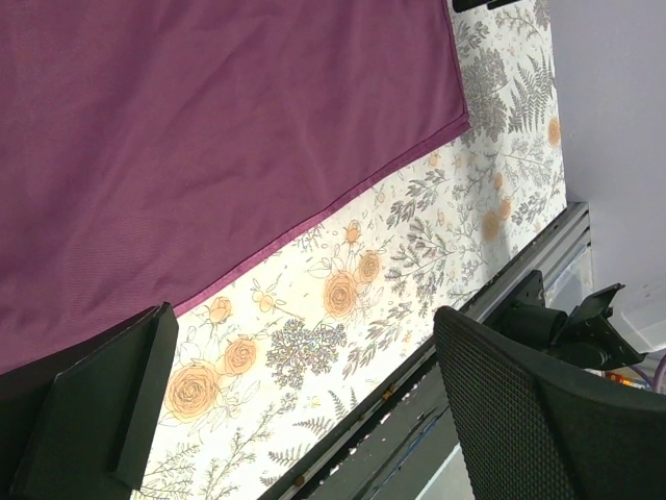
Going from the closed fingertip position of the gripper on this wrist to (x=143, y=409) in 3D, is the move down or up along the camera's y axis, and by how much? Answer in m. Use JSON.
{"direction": "down", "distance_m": 0.023}

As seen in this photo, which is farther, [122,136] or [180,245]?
[180,245]

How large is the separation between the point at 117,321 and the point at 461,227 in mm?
380

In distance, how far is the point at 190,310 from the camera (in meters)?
0.29

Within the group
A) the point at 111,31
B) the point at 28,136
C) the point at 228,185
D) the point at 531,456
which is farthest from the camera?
the point at 228,185

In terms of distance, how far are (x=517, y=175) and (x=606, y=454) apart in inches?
22.95

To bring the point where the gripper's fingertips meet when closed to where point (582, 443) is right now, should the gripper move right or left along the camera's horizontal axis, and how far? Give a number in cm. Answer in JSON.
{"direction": "right", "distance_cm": 4.9}

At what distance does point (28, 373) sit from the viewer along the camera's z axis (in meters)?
0.08

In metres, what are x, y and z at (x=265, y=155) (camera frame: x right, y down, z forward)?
(-0.049, -0.068, 0.322)

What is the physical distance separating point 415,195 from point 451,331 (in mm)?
332

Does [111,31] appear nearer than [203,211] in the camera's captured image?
Yes

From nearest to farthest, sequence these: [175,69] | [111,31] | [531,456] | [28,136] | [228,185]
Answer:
[531,456] → [28,136] → [111,31] → [175,69] → [228,185]

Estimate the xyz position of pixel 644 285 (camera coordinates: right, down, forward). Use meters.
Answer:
(0.312, 0.036, 0.462)

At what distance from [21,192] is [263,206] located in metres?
0.15

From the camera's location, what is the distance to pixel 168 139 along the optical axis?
27.1 centimetres

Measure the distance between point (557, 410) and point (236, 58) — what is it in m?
0.29

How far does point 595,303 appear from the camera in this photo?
508mm

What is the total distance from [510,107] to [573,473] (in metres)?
0.57

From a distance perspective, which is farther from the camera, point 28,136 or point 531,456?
point 28,136

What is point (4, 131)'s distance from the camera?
21.4 centimetres

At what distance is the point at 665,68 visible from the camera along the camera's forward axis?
0.63 meters

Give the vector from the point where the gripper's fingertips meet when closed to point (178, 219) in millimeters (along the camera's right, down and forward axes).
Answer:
(-88, -40, 130)

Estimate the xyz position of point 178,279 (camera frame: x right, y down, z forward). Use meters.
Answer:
(-0.100, 0.019, 0.282)

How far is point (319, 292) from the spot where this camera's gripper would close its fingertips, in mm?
223

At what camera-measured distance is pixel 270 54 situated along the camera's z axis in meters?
0.32

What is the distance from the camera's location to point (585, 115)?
71.4 cm

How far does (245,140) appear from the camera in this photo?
30.9cm
